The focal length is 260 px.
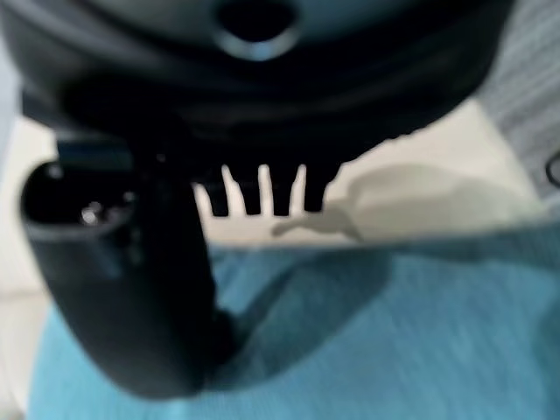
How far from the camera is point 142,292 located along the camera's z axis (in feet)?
0.222

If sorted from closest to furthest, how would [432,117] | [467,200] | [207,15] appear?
[207,15], [432,117], [467,200]

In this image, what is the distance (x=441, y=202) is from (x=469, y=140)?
5.4 centimetres

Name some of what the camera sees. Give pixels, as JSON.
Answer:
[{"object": "blue cushion", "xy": [394, 332]}]

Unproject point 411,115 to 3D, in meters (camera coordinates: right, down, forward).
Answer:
(0.031, -0.024, 0.062)

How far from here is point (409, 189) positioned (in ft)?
0.657

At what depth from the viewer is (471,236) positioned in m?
0.129

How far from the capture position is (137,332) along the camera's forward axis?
7.4 centimetres

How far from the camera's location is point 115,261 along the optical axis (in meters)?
0.061

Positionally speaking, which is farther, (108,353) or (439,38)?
(108,353)

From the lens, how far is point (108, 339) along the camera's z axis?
0.242 ft

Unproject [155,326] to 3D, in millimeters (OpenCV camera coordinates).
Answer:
(-35, 30, 75)

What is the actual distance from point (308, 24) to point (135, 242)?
2.24 inches

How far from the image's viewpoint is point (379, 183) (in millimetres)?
210

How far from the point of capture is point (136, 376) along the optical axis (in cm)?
8.5

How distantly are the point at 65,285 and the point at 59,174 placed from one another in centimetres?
2.7

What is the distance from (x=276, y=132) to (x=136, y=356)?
0.077m

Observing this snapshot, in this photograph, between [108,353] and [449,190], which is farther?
[449,190]
